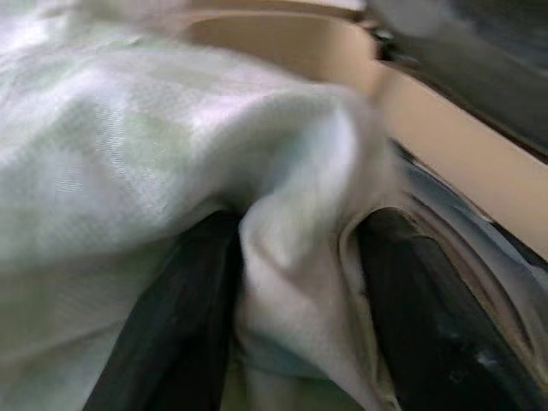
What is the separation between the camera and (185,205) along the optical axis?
68 mm

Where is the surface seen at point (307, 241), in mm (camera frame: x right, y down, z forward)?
(7, 9, 74)

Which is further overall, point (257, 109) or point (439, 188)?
point (439, 188)

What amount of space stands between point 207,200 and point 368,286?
0.133 ft

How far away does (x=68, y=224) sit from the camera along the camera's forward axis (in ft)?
0.21

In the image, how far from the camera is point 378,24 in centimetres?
37.6

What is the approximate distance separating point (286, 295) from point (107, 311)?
0.125ft

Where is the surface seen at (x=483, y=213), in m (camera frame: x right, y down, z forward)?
(0.206, 0.012, 0.342)

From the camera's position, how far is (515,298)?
324 millimetres

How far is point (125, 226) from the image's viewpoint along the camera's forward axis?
0.213ft

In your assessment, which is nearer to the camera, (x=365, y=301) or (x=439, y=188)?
(x=365, y=301)

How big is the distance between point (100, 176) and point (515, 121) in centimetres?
33.9

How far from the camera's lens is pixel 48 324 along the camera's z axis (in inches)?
2.72

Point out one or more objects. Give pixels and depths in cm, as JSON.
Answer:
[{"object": "cloth", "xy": [282, 256], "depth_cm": 7.2}]

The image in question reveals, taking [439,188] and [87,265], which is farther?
[439,188]

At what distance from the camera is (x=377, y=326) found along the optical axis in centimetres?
7.3

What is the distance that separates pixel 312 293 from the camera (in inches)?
2.82
